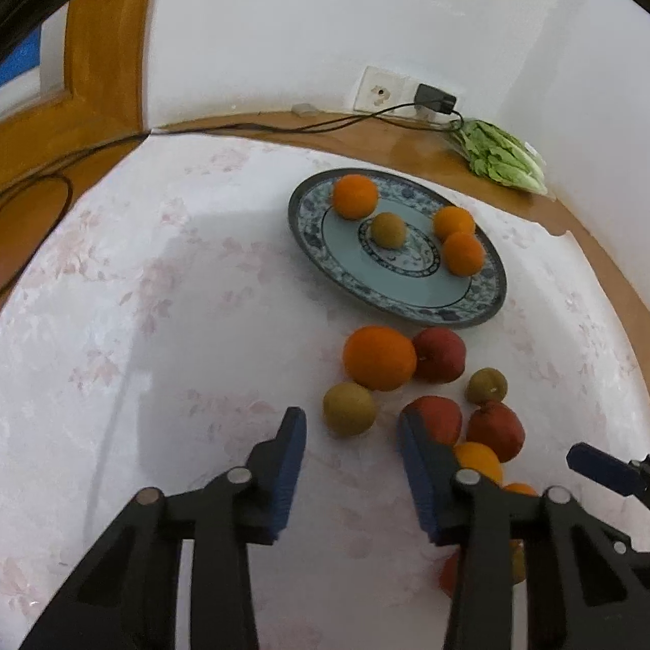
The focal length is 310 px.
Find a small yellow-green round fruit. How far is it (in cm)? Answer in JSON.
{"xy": [350, 408], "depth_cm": 13.4}
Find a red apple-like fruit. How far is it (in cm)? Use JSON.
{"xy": [440, 350], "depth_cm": 15.6}
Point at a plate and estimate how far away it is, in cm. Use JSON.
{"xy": [406, 282], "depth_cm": 20.8}
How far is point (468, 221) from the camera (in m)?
0.231
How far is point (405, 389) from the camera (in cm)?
16.7
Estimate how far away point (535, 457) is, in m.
0.168
